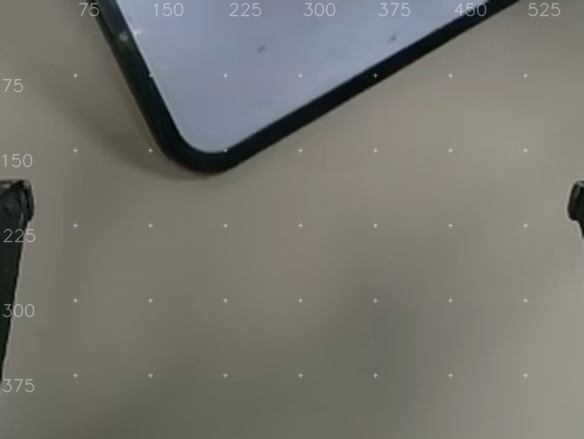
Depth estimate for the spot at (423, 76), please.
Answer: Around 21.4 cm
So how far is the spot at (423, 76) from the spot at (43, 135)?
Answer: Around 9.8 cm
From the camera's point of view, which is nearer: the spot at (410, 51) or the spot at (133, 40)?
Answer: The spot at (133, 40)
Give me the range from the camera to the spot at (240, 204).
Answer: Around 18.6 cm
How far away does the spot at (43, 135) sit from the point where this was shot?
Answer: Around 17.3 cm
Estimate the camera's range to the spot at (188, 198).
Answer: Around 18.2 cm
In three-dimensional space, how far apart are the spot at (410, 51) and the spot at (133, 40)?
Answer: Around 7.2 cm
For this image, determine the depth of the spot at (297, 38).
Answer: Around 18.6 cm
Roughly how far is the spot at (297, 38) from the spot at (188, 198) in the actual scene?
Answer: Around 4.4 cm
